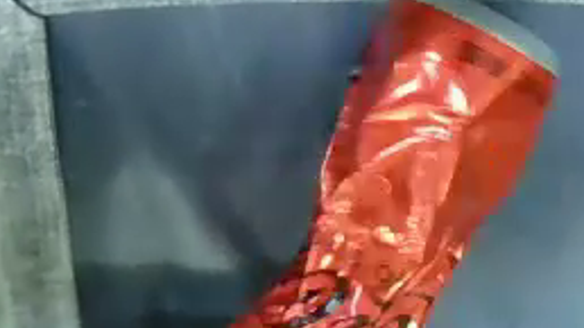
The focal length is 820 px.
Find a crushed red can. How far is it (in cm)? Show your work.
Position in the image: (447, 100)
Edge pixels: (320, 191), (458, 259)
Size in pixels = √((458 - 320)² + (259 - 191)²) = 154 px
Real size ≈ 4.3 cm
Depth = focal length × real size / size in pixels = 820 × 4.3 / 154 = 22.9 cm
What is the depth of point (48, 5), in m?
0.24
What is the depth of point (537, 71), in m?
0.21
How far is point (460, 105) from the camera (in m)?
0.21
